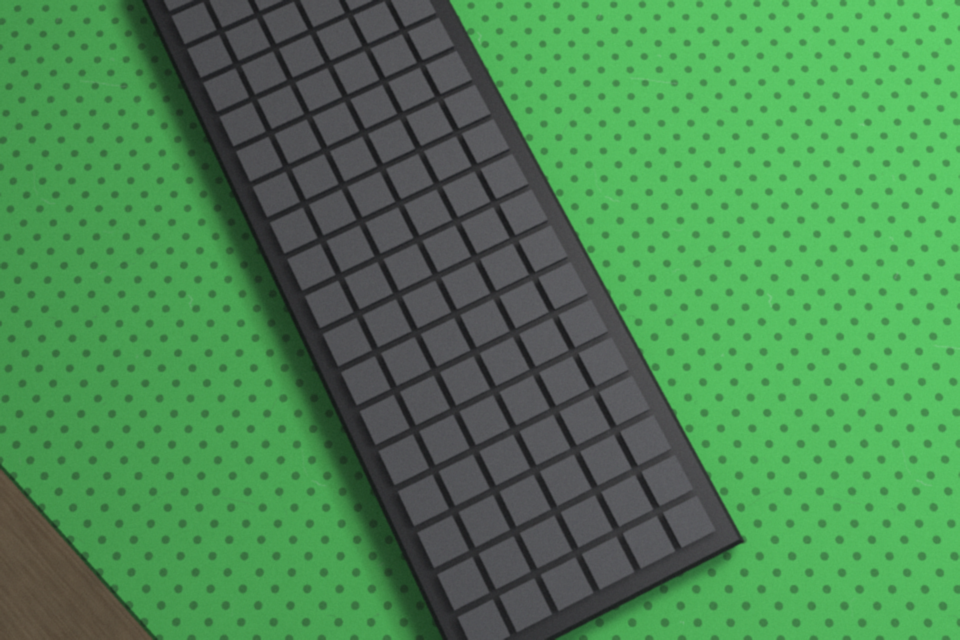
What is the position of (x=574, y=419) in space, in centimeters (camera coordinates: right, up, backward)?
(4.0, -4.2, -51.5)

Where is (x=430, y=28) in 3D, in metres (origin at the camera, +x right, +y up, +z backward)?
(-0.023, 0.135, -0.563)

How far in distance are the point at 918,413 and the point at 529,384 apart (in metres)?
0.17

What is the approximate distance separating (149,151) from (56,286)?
0.248ft

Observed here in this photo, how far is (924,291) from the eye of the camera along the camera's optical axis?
1.788 feet

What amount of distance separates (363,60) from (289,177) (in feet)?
0.21

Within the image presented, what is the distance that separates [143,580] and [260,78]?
22.9 cm

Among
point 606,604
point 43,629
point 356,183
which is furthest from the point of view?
point 43,629

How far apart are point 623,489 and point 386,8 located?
0.25 metres

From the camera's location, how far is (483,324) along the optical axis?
527 millimetres

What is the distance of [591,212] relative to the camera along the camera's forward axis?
0.56 metres

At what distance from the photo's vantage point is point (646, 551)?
1.643ft

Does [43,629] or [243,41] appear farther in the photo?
[43,629]

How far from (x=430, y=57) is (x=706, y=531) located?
0.807 ft

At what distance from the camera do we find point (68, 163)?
0.57 meters

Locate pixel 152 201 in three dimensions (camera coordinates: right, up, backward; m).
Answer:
(-0.151, 0.055, -0.562)

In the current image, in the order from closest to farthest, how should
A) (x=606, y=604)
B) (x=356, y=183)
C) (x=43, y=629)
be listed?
(x=606, y=604) → (x=356, y=183) → (x=43, y=629)

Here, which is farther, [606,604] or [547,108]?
[547,108]

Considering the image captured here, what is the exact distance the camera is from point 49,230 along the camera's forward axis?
559mm

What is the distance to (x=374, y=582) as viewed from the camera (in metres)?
0.52

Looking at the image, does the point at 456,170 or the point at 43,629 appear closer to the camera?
the point at 456,170

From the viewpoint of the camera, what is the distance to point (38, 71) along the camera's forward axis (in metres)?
0.58

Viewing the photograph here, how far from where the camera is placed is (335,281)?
1.757 ft
